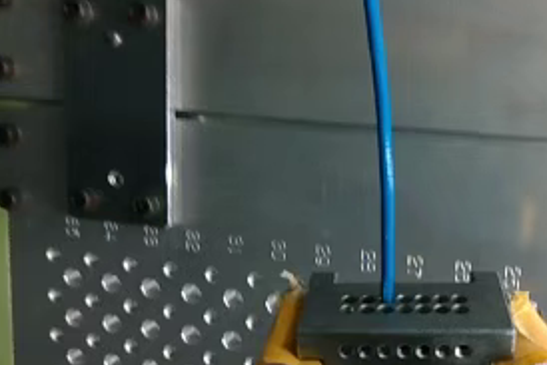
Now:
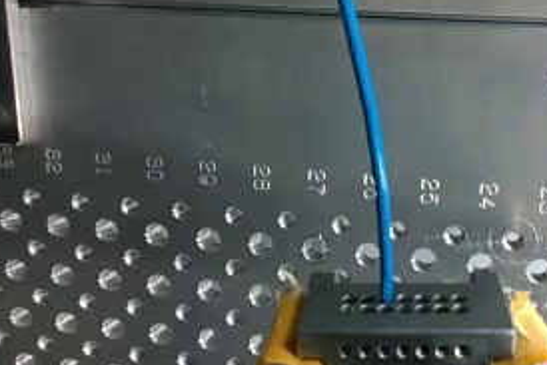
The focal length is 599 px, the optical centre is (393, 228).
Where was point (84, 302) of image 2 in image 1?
[208, 358]
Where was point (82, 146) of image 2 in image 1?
[219, 230]
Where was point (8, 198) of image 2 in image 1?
[150, 269]
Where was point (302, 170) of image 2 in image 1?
[402, 255]
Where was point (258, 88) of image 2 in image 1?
[369, 189]
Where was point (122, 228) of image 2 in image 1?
[246, 297]
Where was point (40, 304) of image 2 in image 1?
[169, 358]
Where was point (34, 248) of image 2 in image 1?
[169, 311]
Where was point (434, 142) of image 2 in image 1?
[514, 238]
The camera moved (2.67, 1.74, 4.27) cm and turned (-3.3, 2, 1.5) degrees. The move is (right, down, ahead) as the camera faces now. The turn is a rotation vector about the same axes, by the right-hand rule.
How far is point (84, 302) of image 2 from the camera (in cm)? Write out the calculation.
Match in image 1: (208, 358)
Lens distortion: small
With the camera's turn undone = (208, 358) rotated by (3.3, -2, -1.5) degrees = (190, 329)
Shift in x = 190 − 84 = 106 px
Pixels from centre = 190 − 393 = -203 px
Depth = (focal length × move right − pixels from centre × move ahead) / shift = (599 × 2.67 − (-203) × 4.27) / 106 = (1599.33 − (-866.81)) / 106 = 2466.14 / 106 = 23.3 cm
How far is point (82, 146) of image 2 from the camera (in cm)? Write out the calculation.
Match in image 1: (219, 230)
Lens distortion: small
With the camera's turn undone = (219, 230) rotated by (3.3, -2, -1.5) degrees = (196, 200)
Shift in x = 196 − 82 = 114 px
Pixels from centre = 196 − 393 = -197 px
Depth = (focal length × move right − pixels from centre × move ahead) / shift = (599 × 2.67 − (-197) × 4.27) / 114 = (1599.33 − (-841.19)) / 114 = 2440.52 / 114 = 21.4 cm
